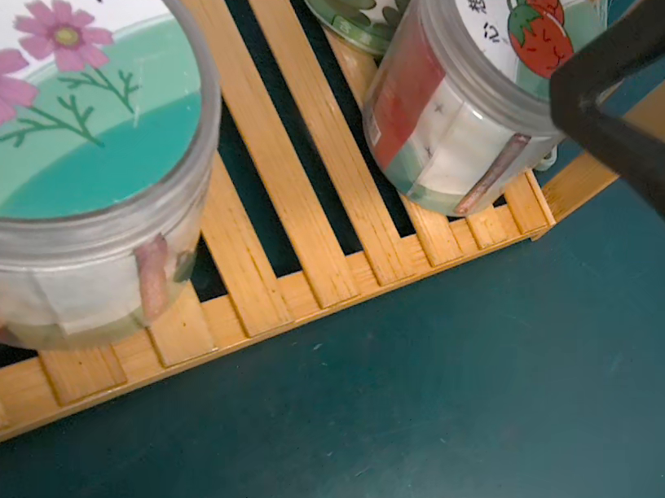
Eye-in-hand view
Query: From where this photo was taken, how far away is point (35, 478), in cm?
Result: Approx. 21.2 cm
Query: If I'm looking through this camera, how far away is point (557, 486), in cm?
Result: Approx. 25.7 cm
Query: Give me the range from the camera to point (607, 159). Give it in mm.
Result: Approx. 145 mm
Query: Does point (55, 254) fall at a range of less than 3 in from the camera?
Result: No
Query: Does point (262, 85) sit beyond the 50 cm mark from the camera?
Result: No
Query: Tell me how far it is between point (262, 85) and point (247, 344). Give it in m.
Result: Approx. 0.108 m
